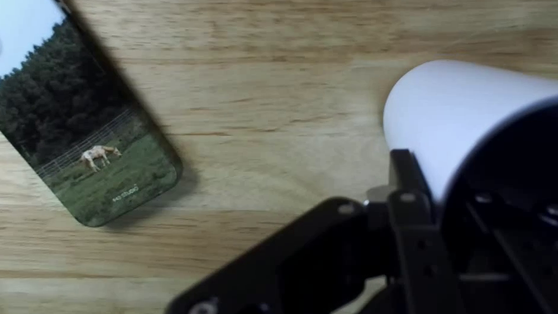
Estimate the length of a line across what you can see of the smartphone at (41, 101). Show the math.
True span: about 7.5 cm
Edges: (1, 132), (104, 56)
Span in the image = sqrt((104 - 1)^2 + (132 - 56)^2) = 128 px
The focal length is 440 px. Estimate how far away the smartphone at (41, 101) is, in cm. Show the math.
Depth = focal length * true span / span in the image = 440 * 7.5 / 128 = 25.8 cm
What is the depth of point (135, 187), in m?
0.26
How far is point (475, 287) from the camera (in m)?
0.09
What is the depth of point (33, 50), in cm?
23.4
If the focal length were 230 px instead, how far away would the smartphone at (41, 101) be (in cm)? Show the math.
Depth = focal length * true span / span in the image = 230 * 7.5 / 128 = 13.5 cm
